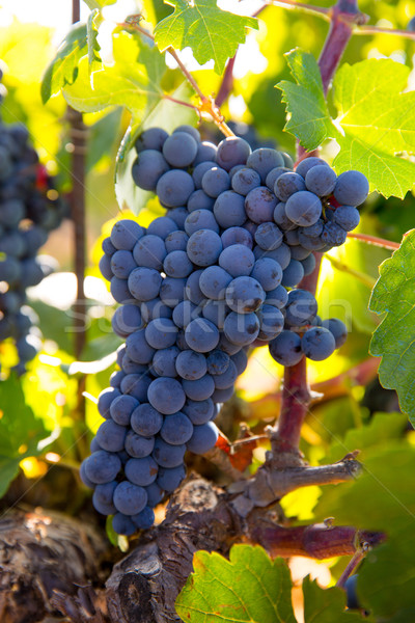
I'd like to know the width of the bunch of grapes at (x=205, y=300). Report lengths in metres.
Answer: roughly 0.098 m
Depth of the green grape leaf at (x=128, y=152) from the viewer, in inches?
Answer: roughly 13.4 in
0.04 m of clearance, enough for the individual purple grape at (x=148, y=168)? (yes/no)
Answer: yes
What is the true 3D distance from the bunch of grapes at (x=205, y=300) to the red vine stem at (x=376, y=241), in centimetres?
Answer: roughly 9.3 cm
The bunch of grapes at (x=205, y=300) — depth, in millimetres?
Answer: roughly 303 mm
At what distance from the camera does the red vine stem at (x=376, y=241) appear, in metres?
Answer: roughly 0.348 m
